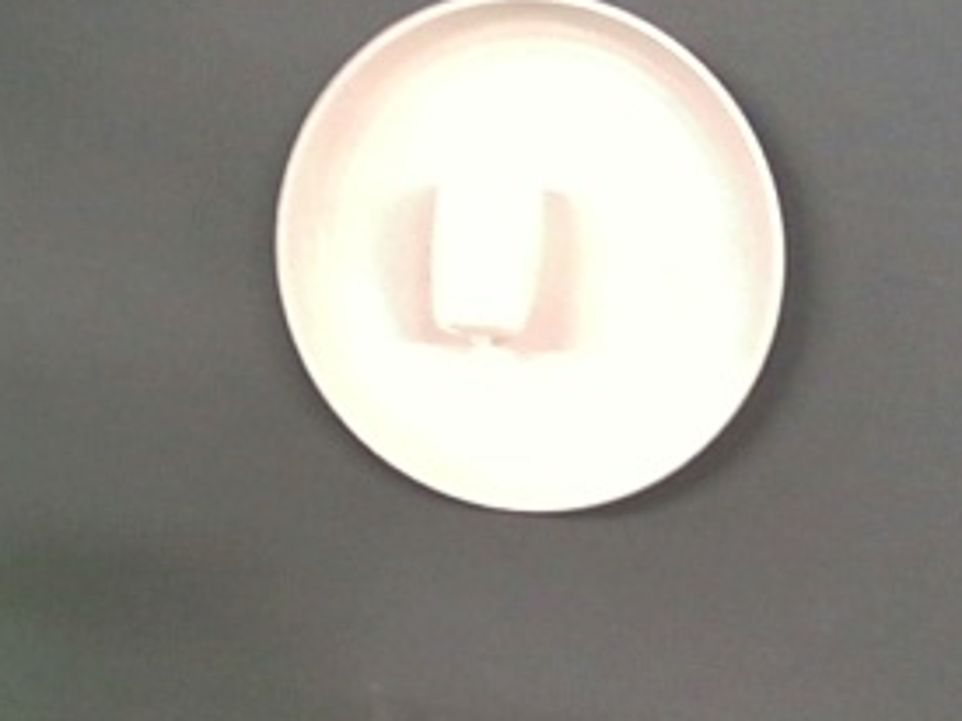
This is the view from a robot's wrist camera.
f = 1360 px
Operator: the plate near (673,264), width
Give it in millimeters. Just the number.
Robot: 198
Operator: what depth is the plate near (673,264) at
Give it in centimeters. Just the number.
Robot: 52
